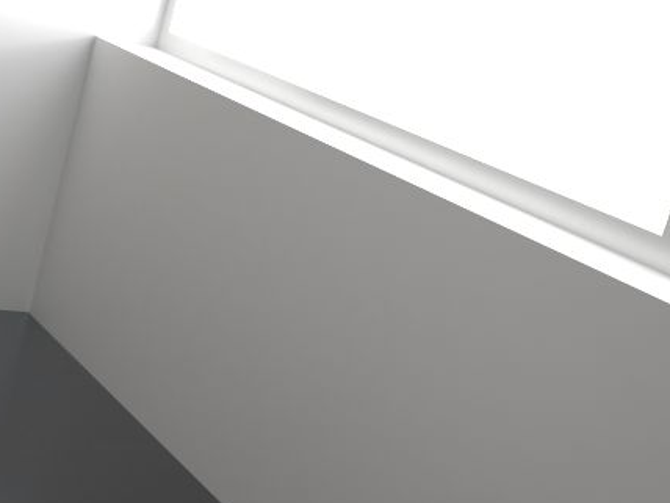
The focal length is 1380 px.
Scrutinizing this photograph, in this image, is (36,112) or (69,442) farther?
(36,112)

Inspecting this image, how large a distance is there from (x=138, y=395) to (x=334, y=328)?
0.84 metres

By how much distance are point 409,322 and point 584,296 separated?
1.48ft

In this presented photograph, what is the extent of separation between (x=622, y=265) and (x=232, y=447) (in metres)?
1.10

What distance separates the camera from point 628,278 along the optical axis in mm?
2369

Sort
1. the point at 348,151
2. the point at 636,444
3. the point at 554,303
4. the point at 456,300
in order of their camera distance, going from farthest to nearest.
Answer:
the point at 348,151, the point at 456,300, the point at 554,303, the point at 636,444

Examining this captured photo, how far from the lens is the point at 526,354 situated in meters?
2.48

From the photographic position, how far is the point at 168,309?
348 cm

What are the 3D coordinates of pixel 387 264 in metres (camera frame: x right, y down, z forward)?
(0.10, 0.02, 2.80)

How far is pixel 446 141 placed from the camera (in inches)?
123

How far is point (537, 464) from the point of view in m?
2.43

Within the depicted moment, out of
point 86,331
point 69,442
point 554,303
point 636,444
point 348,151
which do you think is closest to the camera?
point 636,444

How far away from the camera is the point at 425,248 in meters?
2.72

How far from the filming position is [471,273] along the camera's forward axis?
260cm

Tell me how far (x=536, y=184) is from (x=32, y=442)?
1.32 meters

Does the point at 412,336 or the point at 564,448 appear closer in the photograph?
the point at 564,448

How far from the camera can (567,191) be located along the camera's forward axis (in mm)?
2800

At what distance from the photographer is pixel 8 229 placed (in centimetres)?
403

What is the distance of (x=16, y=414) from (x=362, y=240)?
41.3 inches

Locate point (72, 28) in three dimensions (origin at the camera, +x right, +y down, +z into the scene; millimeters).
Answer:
(-761, -647, 3934)

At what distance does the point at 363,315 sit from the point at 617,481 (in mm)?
720

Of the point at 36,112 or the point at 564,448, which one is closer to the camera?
the point at 564,448

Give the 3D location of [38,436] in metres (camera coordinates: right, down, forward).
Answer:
(-0.71, 0.44, 3.25)
